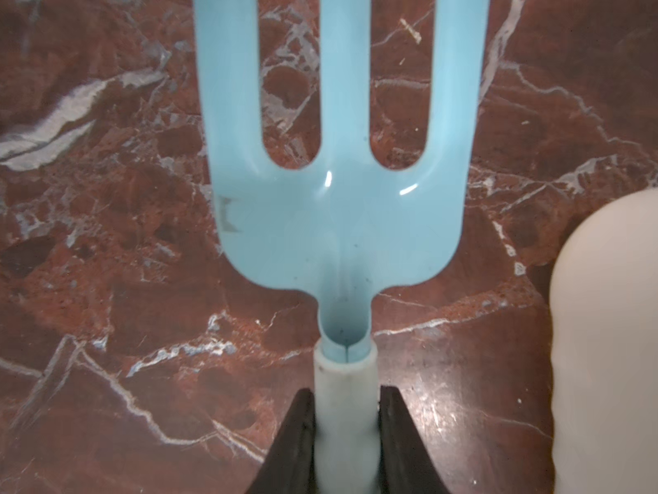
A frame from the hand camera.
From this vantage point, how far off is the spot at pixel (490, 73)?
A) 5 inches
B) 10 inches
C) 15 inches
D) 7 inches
A)
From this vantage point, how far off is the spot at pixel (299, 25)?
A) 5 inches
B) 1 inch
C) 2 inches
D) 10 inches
A)
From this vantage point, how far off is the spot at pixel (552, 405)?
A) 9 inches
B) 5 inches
B)
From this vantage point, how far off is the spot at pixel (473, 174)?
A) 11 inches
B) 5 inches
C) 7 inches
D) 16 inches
B)
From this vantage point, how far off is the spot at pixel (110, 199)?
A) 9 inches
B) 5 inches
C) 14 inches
B)
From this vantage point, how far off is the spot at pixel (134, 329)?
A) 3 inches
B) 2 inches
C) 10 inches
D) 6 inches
D)
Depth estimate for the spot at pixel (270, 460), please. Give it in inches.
3 inches
